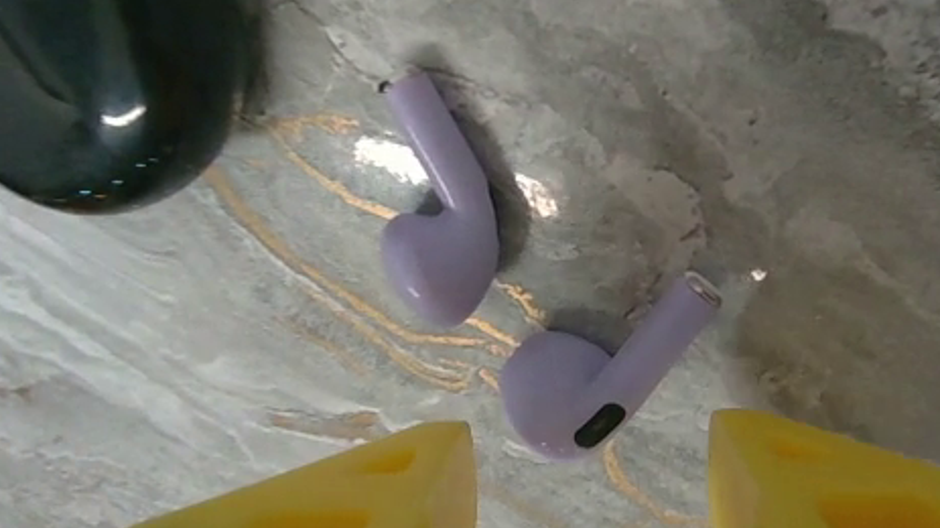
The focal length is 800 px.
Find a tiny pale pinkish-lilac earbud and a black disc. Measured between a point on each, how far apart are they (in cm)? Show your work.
Tiny pale pinkish-lilac earbud: pixel (441, 256), depth: about 9.8 cm
Black disc: pixel (88, 37), depth: about 8.9 cm
Gap in the image plane: about 4.6 cm
Depth gap = 9.8 - 8.9 = 0.9 cm
Total distance = sqrt(gap in the image plane^2 + depth gap^2) = sqrt(4.6^2 + 0.9^2) = 4.7 cm
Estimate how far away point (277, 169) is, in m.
0.113
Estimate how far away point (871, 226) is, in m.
0.086
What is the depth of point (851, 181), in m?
0.085
